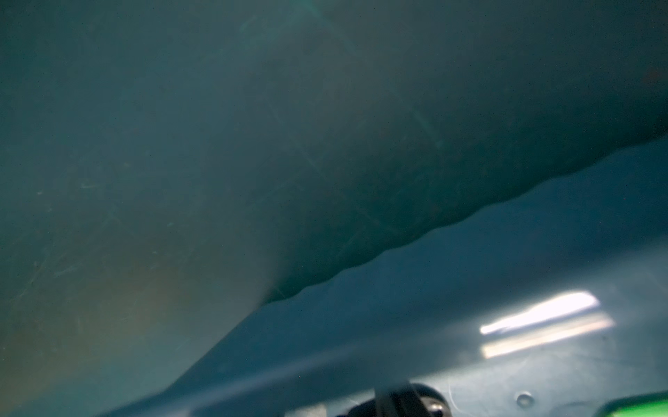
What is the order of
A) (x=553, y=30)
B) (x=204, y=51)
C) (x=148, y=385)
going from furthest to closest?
(x=148, y=385), (x=204, y=51), (x=553, y=30)

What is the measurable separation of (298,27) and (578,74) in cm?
8.1

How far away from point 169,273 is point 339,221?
89 mm

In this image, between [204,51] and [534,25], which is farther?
[204,51]

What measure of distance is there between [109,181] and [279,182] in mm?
84

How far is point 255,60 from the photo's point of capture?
0.263 feet

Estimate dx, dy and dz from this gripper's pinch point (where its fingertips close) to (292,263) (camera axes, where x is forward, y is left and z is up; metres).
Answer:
(0.003, 0.016, 0.033)

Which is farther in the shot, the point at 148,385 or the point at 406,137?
the point at 148,385

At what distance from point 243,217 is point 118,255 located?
0.076 metres

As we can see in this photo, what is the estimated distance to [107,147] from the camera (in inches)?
4.02

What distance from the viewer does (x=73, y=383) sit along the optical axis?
15.4cm

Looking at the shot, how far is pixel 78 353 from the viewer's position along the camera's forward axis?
145 millimetres

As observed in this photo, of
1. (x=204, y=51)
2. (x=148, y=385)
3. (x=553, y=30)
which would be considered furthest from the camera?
(x=148, y=385)

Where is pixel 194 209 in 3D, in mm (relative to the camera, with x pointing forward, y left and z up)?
(101, 59, 4)

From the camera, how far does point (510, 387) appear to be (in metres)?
0.084

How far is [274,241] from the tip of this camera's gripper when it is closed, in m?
0.048

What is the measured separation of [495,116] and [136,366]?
0.680 feet

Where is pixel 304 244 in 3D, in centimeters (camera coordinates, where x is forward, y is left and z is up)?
(9.5, 1.1, -1.0)

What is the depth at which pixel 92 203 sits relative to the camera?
0.112 meters

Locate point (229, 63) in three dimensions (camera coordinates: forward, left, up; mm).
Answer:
(82, 36, 52)

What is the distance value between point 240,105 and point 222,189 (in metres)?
0.032

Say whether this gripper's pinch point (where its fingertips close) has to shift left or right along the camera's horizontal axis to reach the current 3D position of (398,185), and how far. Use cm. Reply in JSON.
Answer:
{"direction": "right", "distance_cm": 2.4}

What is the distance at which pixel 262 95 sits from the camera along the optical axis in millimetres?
83

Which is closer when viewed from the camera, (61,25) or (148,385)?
(61,25)

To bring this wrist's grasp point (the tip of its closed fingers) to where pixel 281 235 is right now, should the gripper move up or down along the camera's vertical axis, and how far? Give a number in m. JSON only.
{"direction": "up", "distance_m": 0.044}

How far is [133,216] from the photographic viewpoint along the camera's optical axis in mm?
109

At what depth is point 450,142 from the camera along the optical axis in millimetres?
75
